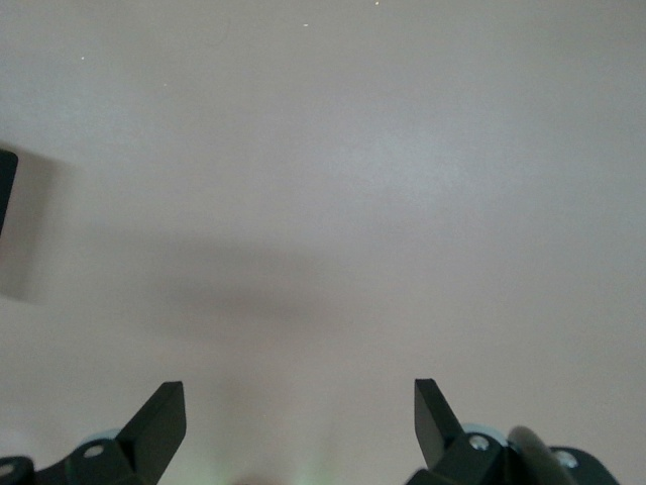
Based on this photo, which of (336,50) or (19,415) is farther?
(19,415)

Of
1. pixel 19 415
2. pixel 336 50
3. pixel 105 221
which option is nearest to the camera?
pixel 336 50

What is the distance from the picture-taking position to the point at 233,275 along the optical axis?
648 mm

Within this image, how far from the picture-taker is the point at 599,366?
0.639 m

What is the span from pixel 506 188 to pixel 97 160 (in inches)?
26.09

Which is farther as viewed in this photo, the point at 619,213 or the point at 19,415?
the point at 19,415

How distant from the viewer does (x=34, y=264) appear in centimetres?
66.0

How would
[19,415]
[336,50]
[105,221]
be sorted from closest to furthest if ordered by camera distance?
1. [336,50]
2. [105,221]
3. [19,415]

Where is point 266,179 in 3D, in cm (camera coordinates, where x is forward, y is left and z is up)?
(62.9, 9.4, 10.4)

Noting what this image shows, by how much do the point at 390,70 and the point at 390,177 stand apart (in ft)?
0.538

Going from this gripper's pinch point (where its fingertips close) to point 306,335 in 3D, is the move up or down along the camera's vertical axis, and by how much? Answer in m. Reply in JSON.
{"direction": "down", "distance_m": 0.094}

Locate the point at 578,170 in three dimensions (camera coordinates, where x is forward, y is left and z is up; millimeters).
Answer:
(606, -397, 116)

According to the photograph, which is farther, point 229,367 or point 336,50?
point 229,367

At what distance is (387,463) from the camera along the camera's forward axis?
2.211ft

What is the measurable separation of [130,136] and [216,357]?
1.283 ft

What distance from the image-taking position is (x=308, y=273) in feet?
2.109

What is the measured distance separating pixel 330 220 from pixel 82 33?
495mm

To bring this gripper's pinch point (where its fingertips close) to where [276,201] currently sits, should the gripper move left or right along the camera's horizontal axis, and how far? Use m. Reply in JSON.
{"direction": "left", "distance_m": 0.069}

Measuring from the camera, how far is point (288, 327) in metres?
0.654

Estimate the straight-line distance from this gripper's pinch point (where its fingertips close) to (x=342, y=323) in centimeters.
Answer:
49.3

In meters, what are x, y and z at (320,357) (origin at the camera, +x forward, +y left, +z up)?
(0.657, 0.009, -0.190)

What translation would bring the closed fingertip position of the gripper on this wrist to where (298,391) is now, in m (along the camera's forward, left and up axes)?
(0.502, 0.036, -0.192)

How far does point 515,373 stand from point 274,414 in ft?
1.357

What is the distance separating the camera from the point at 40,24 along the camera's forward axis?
24.29 inches

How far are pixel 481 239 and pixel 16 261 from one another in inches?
30.72

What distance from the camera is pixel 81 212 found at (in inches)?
25.49

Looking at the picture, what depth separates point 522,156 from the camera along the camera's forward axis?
1.994ft
